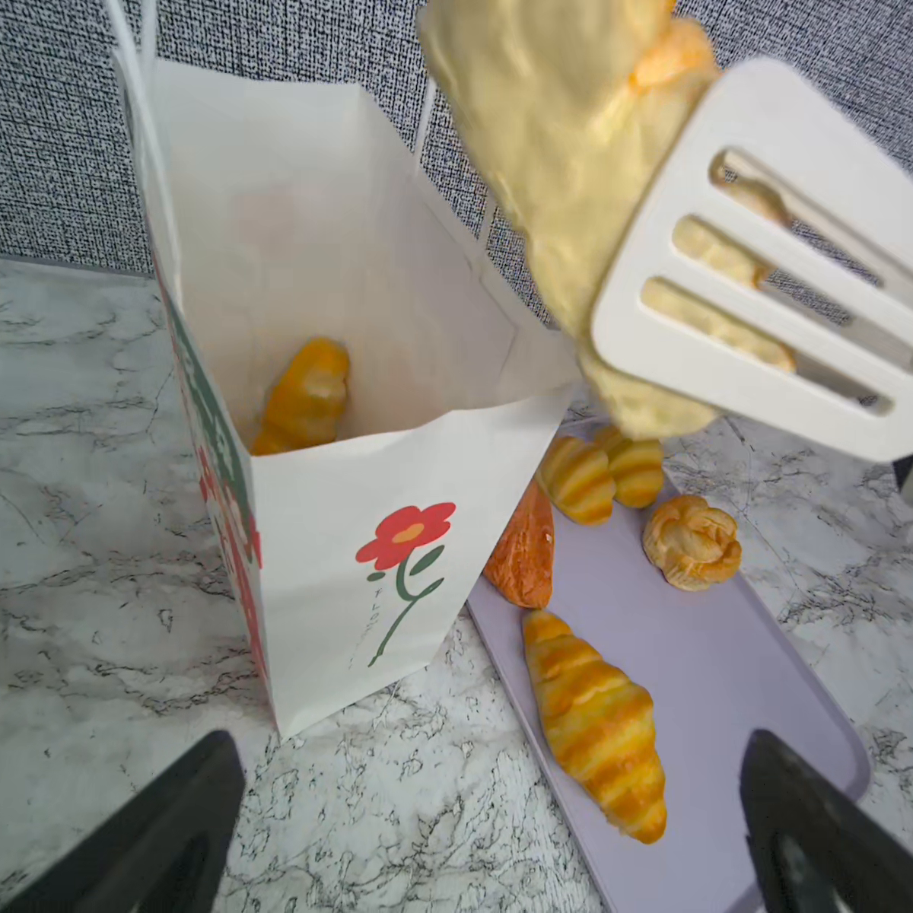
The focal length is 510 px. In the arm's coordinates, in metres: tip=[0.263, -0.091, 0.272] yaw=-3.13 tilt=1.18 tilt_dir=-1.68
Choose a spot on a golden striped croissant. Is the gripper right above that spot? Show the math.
Golden striped croissant: at (597, 720)
Where the gripper would land: (348, 876)
Gap right in the picture ~ 0.145 m
Gap up in the picture ~ 0.075 m
Picture right, in the arm's axes = (cos(yaw), sin(yaw)) = (cos(-3.13), sin(-3.13)) = (-1.000, -0.012)
Picture up, in the arm's axes = (-sin(yaw), cos(yaw)) = (0.012, -1.000)
Move = gap right * picture right + gap up * picture up = 0.145 * (-1.000, -0.012) + 0.075 * (0.012, -1.000) = (-0.144, -0.077) m
Target = tip + move = (0.263, -0.091) + (-0.144, -0.077) = (0.119, -0.168) m
Length of the move = sqrt((-0.144)**2 + (-0.077)**2) = 0.163 m
Lined up (within 0.02 m)? 0.163 >= 0.02, so no
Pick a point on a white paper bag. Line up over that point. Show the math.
White paper bag: at (308, 239)
Where the gripper would land: (348, 876)
Gap right in the picture ~ -0.085 m
Gap up in the picture ~ 0.272 m
Picture right, in the arm's axes = (cos(yaw), sin(yaw)) = (cos(-3.13), sin(-3.13)) = (-1.000, -0.012)
Picture up, in the arm's axes = (-sin(yaw), cos(yaw)) = (0.012, -1.000)
Move = gap right * picture right + gap up * picture up = -0.085 * (-1.000, -0.012) + 0.272 * (0.012, -1.000) = (0.088, -0.271) m
Target = tip + move = (0.263, -0.091) + (0.088, -0.271) = (0.351, -0.362) m
Length of the move = sqrt(0.088**2 + (-0.271)**2) = 0.285 m
Already lined up (within 0.02 m)? 0.285 >= 0.02, so no
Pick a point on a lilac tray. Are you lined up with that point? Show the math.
Lilac tray: at (704, 648)
Where the gripper would land: (348, 876)
Gap right in the picture ~ 0.279 m
Gap up in the picture ~ 0.151 m
Picture right, in the arm's axes = (cos(yaw), sin(yaw)) = (cos(-3.13), sin(-3.13)) = (-1.000, -0.012)
Picture up, in the arm's axes = (-sin(yaw), cos(yaw)) = (0.012, -1.000)
Move = gap right * picture right + gap up * picture up = 0.279 * (-1.000, -0.012) + 0.151 * (0.012, -1.000) = (-0.277, -0.154) m
Target = tip + move = (0.263, -0.091) + (-0.277, -0.154) = (-0.014, -0.245) m
Length of the move = sqrt((-0.277)**2 + (-0.154)**2) = 0.317 m
Lined up (within 0.02 m)? 0.317 >= 0.02, so no
